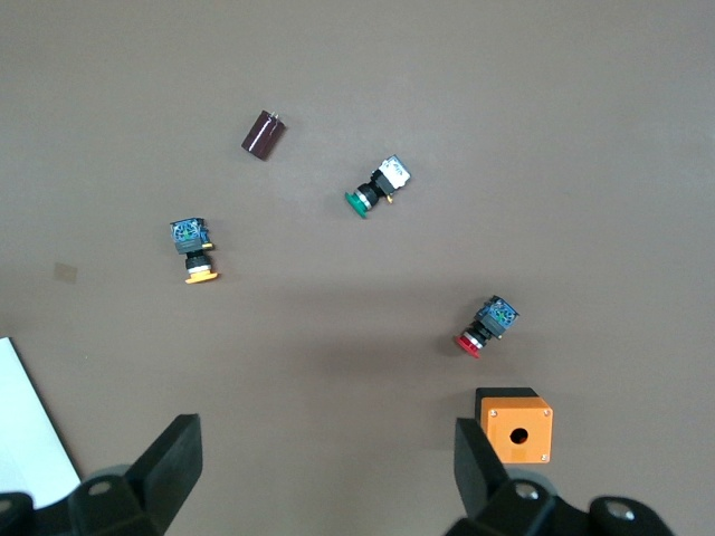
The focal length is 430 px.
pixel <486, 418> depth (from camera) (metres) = 0.52
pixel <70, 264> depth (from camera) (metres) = 0.56
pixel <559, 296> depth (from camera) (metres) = 0.55
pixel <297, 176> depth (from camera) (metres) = 0.54
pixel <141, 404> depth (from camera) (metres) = 0.59
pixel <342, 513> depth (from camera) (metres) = 0.60
